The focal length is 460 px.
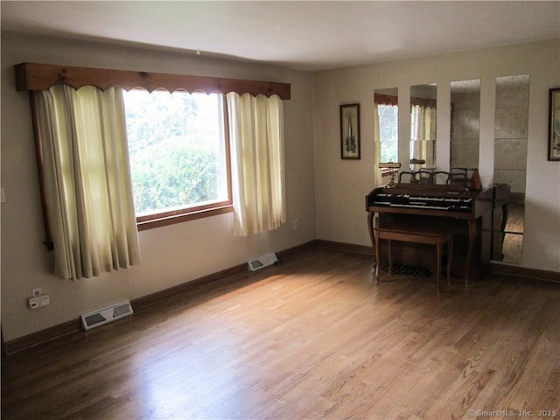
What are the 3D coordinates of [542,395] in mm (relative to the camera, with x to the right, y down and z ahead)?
(1452, 1025, 2561)

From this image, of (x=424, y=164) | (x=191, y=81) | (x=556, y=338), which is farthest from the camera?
(x=424, y=164)

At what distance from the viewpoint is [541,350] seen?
10.1ft

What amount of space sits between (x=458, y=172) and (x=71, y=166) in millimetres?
3653

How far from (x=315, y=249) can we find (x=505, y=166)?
244 centimetres

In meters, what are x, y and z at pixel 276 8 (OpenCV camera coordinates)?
(-0.02, -1.20, 2.75)

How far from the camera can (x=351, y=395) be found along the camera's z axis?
103 inches

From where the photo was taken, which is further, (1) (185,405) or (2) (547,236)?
(2) (547,236)

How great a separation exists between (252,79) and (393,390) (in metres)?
3.50

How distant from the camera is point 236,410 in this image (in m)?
2.52

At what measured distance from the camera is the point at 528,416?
238 centimetres

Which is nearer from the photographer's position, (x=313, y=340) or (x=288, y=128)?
(x=313, y=340)

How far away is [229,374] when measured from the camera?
291 cm

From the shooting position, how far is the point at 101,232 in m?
3.67

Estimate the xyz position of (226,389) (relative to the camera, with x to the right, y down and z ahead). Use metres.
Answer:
(-0.32, 1.06, 2.73)

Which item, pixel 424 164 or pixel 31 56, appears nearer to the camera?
pixel 31 56

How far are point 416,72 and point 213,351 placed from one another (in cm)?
357

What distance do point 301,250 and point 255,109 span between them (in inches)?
76.8

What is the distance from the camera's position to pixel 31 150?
3.34 m

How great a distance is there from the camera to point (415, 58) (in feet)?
16.1

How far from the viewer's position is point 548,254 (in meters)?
4.38

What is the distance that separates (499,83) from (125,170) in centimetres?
355

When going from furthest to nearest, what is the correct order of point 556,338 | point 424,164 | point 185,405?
1. point 424,164
2. point 556,338
3. point 185,405
